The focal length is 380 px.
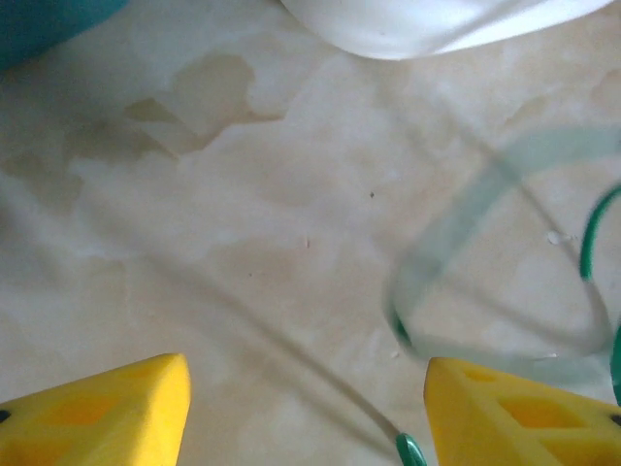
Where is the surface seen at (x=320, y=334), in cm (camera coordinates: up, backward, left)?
(-2.9, -11.5, -0.5)

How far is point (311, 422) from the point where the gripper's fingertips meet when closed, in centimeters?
2.7

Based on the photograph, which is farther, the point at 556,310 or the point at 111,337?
the point at 556,310

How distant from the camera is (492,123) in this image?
133 mm

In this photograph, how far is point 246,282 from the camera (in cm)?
11.2

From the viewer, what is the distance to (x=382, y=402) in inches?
4.57

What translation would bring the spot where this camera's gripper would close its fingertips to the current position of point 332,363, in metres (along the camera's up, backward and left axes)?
(-0.004, -0.021, -0.008)

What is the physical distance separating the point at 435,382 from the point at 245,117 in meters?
0.09

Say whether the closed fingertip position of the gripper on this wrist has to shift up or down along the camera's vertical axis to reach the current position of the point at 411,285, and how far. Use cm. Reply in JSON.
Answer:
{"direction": "up", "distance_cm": 1.8}

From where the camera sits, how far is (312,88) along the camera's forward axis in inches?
4.81

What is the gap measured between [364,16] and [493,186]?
72 mm

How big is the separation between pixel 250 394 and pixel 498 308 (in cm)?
8.5

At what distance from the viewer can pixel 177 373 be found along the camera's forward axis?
0.284 ft

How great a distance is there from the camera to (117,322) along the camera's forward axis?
0.343ft

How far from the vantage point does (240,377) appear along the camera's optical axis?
109mm

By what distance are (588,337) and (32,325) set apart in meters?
0.17

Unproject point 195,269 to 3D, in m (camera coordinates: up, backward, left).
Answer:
(-0.010, -0.110, 0.031)

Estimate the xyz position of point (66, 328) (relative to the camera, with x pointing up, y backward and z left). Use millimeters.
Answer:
(-25, -102, 64)

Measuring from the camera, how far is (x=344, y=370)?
0.12 m

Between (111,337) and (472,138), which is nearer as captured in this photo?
(111,337)

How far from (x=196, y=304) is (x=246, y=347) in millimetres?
19

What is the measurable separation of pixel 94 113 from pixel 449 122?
112mm

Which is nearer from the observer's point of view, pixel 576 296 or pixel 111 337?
pixel 111 337

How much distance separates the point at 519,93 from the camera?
0.448 feet

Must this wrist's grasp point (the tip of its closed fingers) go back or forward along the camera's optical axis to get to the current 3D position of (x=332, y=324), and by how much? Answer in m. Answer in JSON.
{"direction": "forward", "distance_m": 0.022}
